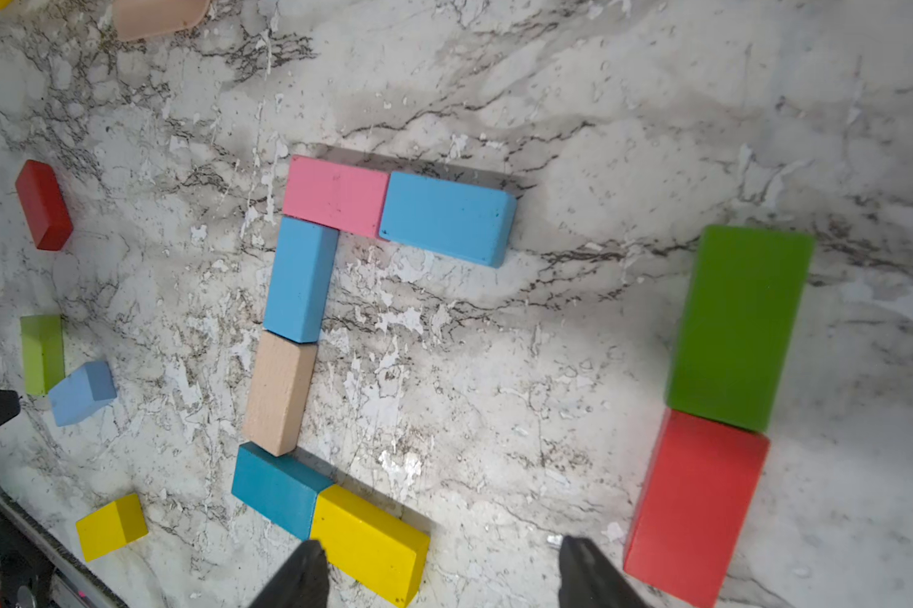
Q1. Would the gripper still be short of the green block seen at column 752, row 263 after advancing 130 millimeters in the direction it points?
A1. No.

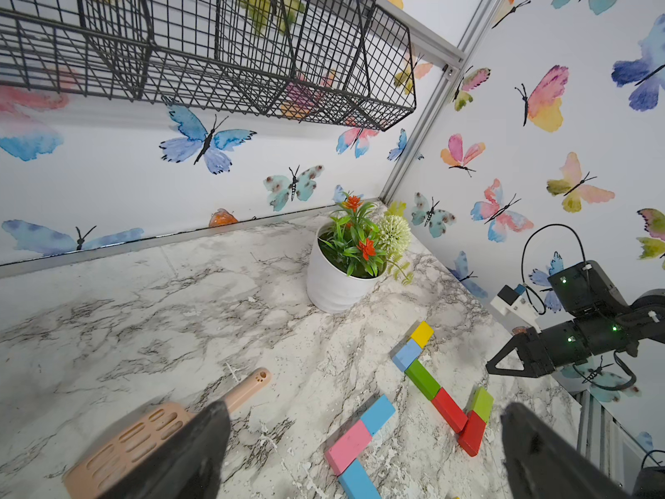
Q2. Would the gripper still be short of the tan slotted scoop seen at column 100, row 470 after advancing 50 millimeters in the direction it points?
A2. Yes.

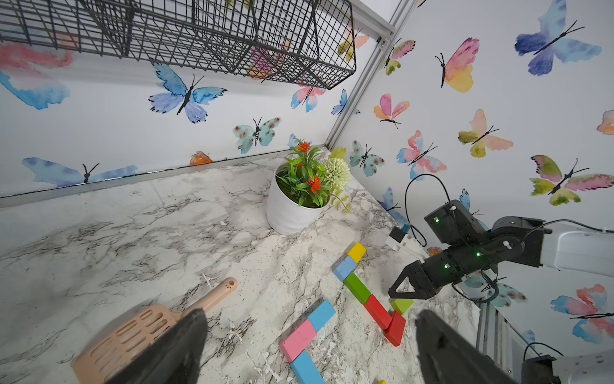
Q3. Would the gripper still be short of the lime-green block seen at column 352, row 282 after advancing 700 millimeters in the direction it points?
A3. No.

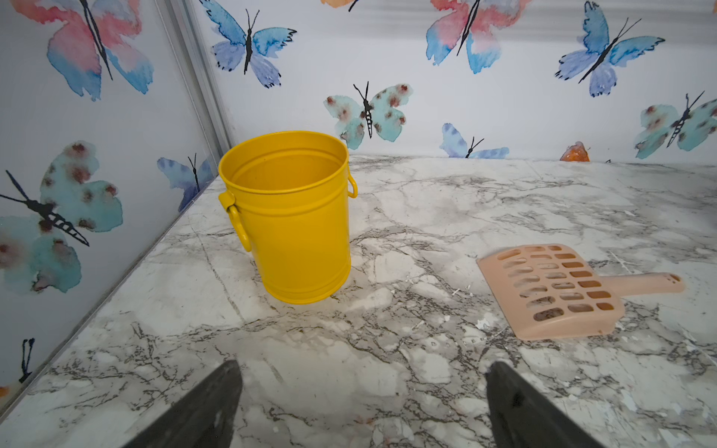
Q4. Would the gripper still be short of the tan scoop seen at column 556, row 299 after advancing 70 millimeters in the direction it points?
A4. Yes.

